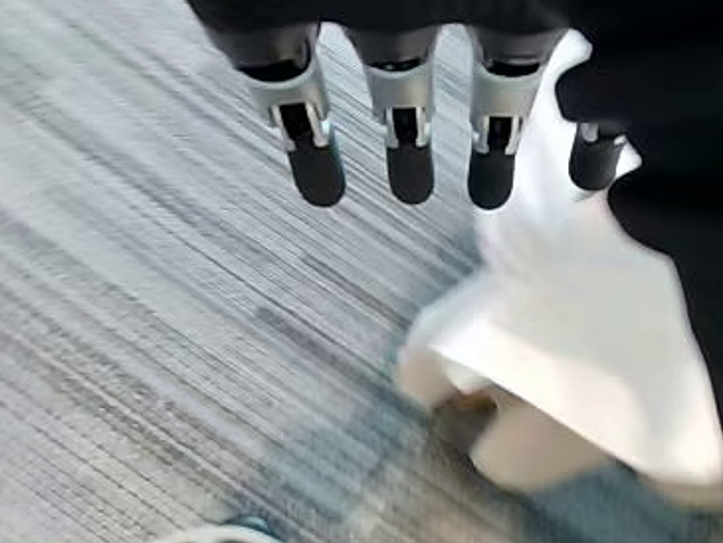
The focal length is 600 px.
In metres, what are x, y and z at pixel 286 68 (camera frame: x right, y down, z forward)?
(-0.015, -0.041, 0.122)

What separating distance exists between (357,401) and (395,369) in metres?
0.046

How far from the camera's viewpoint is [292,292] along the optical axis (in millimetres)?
598

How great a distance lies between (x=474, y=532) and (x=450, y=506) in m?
0.031

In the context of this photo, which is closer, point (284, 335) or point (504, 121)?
point (504, 121)

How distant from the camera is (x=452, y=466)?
569 millimetres

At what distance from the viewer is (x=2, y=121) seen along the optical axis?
2.058 feet

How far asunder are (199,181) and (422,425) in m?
0.328

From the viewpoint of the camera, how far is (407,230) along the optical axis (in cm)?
62.1

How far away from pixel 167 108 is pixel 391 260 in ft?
0.926

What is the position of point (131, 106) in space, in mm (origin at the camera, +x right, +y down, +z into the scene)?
(-234, -172, 639)

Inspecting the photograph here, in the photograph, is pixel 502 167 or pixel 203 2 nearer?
pixel 203 2

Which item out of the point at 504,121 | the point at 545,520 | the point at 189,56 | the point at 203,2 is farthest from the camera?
the point at 189,56

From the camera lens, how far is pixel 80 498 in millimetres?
547

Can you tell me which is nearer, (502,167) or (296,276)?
(502,167)

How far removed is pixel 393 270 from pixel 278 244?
0.386 feet

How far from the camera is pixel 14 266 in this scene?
1.935ft

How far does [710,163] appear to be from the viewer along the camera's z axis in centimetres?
5.9

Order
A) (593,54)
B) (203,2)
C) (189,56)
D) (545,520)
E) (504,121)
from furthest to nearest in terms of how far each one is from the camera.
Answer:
(189,56), (545,520), (504,121), (203,2), (593,54)

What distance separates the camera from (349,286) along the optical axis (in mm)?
603

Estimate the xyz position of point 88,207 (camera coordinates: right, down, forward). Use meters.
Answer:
(-0.261, -0.064, 0.608)

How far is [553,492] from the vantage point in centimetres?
56.8

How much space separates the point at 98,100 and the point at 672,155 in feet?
2.203
